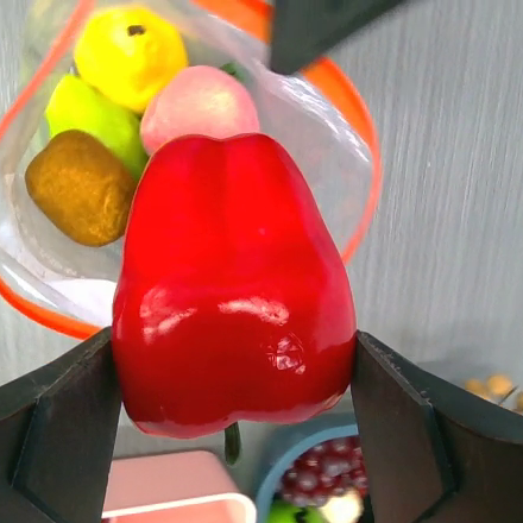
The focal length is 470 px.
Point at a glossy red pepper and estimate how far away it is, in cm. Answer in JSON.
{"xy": [234, 309], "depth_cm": 11.5}
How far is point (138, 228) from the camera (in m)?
0.131
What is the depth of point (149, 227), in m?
0.128
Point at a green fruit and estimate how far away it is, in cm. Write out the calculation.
Position in the image: (77, 107)
Edge pixels: (49, 100), (141, 145)
Span in pixels = √((141 - 49)² + (145 - 100)²) = 102 px
True span ≈ 6.8 cm
Depth = focal length × true span / span in pixels = 470 × 6.8 / 102 = 31.3 cm
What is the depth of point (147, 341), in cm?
11.5
